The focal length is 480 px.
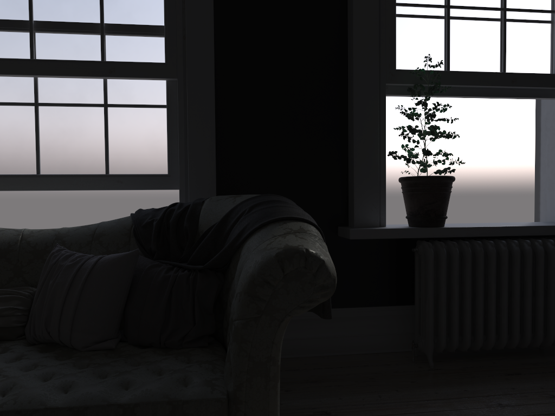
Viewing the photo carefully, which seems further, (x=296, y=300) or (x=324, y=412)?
(x=324, y=412)

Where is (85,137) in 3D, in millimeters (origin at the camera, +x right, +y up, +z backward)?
(-1253, 521, -3135)

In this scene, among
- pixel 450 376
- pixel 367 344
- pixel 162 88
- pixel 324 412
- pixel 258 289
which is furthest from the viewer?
pixel 367 344

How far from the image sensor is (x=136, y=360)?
2.01 m

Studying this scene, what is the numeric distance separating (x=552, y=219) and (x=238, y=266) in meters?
2.93

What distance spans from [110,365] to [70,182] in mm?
1594

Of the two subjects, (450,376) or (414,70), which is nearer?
(450,376)

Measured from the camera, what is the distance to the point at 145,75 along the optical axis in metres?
3.09

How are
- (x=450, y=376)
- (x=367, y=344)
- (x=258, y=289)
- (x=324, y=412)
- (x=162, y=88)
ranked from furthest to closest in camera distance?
(x=367, y=344) → (x=162, y=88) → (x=450, y=376) → (x=324, y=412) → (x=258, y=289)

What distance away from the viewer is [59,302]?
2157 mm

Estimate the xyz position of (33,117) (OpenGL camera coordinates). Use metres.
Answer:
(-1.57, 0.64, -3.09)

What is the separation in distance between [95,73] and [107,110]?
9.2 inches

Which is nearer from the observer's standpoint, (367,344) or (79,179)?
(79,179)

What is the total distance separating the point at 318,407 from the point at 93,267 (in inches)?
53.9

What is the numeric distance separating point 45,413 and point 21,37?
2414mm

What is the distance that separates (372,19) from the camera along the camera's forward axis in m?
3.25

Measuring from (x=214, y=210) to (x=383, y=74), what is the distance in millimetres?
1657

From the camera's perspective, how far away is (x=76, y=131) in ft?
10.3

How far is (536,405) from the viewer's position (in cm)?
256

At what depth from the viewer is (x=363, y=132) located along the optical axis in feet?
10.7

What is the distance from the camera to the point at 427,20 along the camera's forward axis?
3363 millimetres

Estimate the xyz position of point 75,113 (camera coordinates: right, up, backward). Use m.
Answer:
(-1.31, 0.68, -3.12)

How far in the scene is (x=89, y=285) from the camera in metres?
2.17
